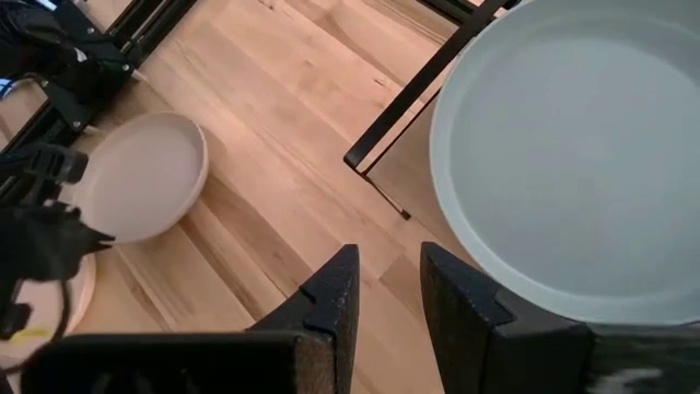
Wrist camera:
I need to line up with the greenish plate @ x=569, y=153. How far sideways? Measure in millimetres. right: 118 mm
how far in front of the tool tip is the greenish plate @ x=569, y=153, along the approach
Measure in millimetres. 114 mm
